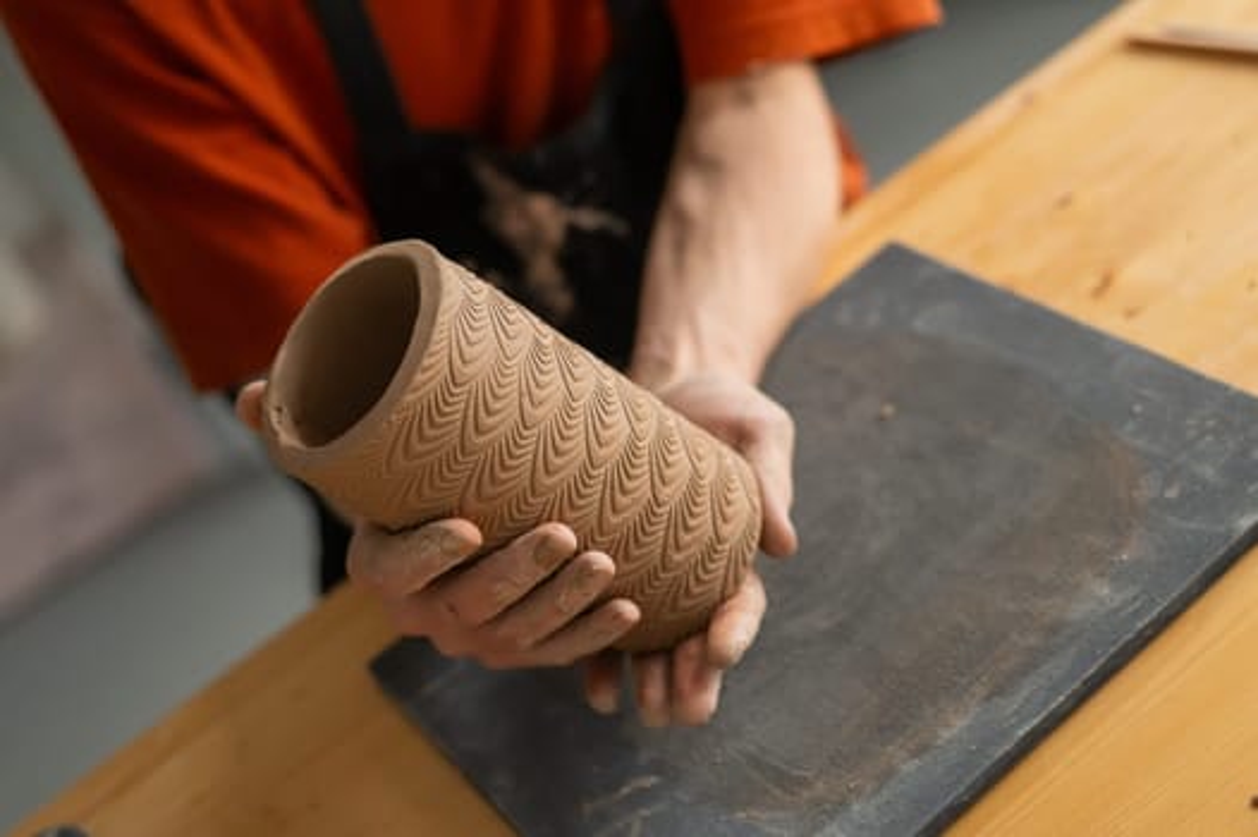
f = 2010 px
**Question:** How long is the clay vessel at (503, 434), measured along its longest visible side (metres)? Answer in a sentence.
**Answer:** In the real world, the longest dimension of the clay vessel at (503, 434) is about 0.180 m.

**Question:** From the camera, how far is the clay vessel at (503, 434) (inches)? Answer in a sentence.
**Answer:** The clay vessel at (503, 434) has a depth from the camera of 27.0 in.

